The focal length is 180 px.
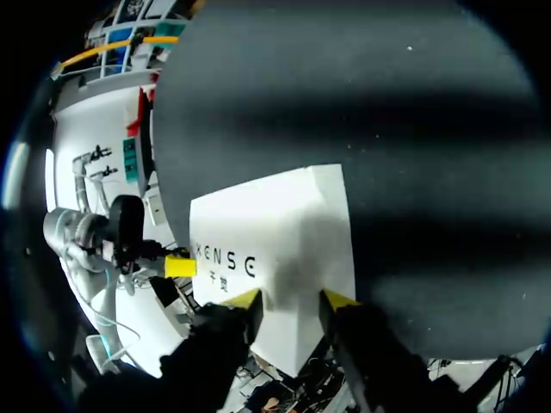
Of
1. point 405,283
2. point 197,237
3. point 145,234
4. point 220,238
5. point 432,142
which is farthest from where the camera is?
point 145,234

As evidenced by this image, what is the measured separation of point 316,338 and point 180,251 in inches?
9.01

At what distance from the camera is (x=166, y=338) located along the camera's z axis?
225.9 centimetres

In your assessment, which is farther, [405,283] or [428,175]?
[405,283]

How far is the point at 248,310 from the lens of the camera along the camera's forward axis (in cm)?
7.9

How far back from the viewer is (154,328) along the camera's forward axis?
2127 mm

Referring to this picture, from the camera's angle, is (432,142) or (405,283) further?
(405,283)

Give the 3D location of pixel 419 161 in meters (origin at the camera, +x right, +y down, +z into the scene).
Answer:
(0.082, -0.037, 0.086)

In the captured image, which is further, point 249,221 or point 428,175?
point 249,221

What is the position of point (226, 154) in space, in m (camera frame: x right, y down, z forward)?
(-0.078, -0.084, 0.208)

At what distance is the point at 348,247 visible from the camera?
0.134 m

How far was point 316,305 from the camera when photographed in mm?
110

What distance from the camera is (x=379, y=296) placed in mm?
133

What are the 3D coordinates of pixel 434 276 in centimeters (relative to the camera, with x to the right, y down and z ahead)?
(10.9, 4.2, 9.7)

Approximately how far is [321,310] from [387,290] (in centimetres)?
6.7

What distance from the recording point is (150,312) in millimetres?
2141

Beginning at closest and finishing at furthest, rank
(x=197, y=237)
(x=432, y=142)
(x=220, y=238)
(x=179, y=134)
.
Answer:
(x=432, y=142), (x=220, y=238), (x=197, y=237), (x=179, y=134)

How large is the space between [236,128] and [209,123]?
2.82 inches

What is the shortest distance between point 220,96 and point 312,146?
159mm

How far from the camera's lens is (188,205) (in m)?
0.359

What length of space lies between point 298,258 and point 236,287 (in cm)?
7.3

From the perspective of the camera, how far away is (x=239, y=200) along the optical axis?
0.470 ft

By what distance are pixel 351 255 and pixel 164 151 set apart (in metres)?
0.546
